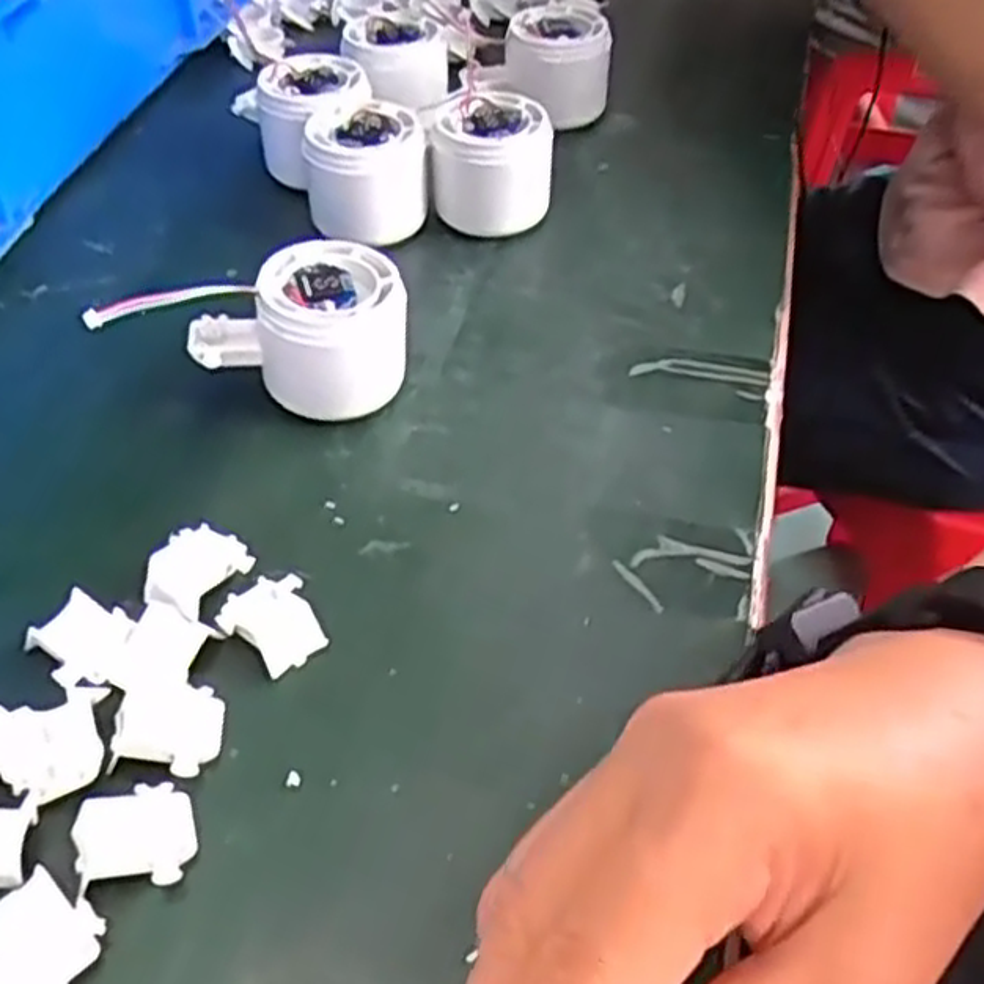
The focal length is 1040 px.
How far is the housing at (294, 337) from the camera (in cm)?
41.6
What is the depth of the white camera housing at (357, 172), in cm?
50.7
